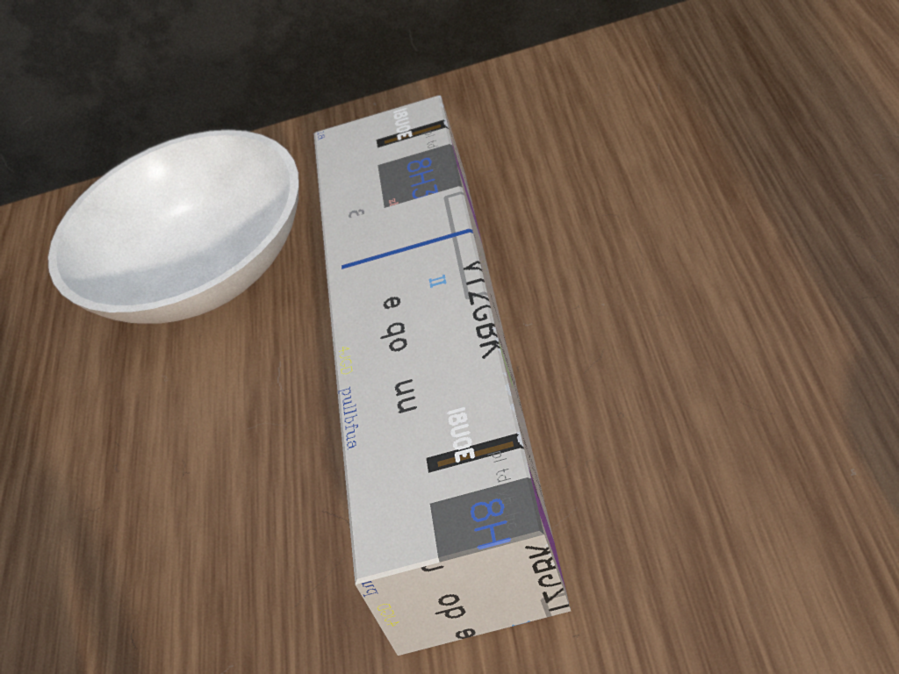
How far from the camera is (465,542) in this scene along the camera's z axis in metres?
0.263

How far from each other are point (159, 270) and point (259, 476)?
108mm

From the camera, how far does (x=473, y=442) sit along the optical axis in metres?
0.282

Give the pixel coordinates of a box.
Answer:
(427,391)

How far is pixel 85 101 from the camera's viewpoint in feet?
2.459

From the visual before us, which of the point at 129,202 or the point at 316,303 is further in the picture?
the point at 129,202

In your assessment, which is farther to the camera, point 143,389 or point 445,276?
point 143,389

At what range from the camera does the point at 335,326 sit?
0.323 metres

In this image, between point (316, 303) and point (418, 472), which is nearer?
point (418, 472)

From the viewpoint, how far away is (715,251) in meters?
0.356

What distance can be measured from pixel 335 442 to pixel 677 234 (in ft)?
0.413

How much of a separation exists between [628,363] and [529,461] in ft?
0.196

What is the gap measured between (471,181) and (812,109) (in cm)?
11.9

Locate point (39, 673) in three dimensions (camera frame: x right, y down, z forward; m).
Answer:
(-0.112, 0.092, 0.313)

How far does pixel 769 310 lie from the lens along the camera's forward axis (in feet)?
1.099

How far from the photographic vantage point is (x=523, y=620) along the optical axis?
285mm

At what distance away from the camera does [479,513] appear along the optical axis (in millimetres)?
268

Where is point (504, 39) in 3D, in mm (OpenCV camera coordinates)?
(36, -196, 758)
